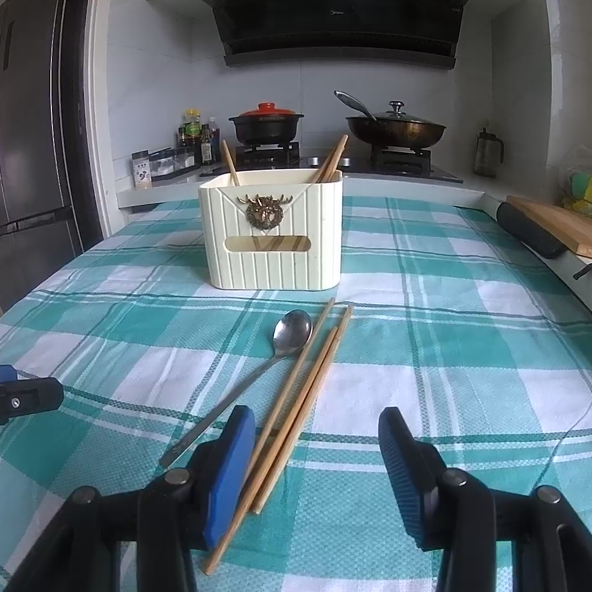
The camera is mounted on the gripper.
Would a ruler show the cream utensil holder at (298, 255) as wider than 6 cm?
yes
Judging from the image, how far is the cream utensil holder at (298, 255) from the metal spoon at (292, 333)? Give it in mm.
109 mm
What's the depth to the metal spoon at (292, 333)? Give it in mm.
287 mm
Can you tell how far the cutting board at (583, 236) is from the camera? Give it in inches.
14.7 in
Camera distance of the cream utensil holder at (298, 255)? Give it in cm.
35.6 cm
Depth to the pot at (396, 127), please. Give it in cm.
79.6 cm
